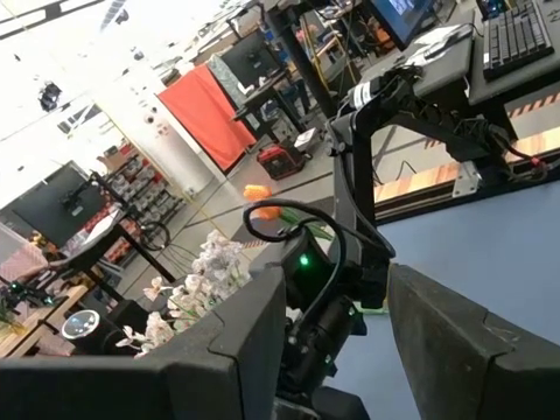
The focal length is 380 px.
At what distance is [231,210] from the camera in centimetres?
467.1

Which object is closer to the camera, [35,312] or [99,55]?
[35,312]

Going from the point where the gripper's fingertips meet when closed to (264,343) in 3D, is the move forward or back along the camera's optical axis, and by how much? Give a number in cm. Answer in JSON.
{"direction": "back", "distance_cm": 3.2}

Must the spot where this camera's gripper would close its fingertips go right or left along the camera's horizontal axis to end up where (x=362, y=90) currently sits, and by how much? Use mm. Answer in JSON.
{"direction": "right", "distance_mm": 94}

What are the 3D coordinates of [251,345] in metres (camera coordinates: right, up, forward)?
(-0.005, -0.024, 0.066)

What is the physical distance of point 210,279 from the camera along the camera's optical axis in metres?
0.43

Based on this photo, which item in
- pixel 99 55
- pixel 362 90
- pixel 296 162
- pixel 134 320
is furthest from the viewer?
pixel 99 55

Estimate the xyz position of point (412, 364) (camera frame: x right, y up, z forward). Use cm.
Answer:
(3.1, -3.6, 8.6)

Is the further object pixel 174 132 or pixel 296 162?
pixel 174 132

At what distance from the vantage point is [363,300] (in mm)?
429

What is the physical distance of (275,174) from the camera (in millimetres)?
4685

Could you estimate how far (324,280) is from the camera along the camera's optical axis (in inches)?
15.48

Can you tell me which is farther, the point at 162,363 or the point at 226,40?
the point at 226,40

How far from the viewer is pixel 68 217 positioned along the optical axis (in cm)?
306.6

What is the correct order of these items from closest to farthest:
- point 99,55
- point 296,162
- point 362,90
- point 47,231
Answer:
1. point 362,90
2. point 47,231
3. point 296,162
4. point 99,55

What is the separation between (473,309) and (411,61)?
127.1cm

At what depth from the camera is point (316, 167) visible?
13.594ft

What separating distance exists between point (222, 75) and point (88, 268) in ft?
7.53

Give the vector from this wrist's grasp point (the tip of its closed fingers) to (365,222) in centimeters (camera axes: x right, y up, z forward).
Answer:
(8.5, 0.6, 33.6)

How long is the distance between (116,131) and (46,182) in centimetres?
242.3

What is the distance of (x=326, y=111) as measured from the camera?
1.19m

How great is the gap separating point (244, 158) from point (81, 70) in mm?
2430

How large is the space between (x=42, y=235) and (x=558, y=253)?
10.563 ft

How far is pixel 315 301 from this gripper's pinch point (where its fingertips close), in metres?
0.28

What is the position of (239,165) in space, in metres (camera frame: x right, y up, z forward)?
(-0.615, 0.697, 5.934)

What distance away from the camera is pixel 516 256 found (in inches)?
22.24

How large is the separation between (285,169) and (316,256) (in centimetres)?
418.2
